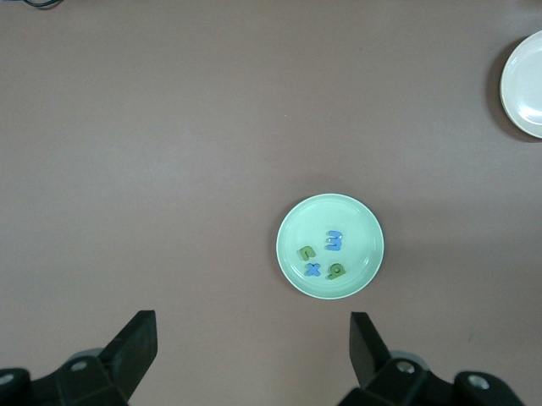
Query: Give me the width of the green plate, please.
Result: I'd say 20 cm.
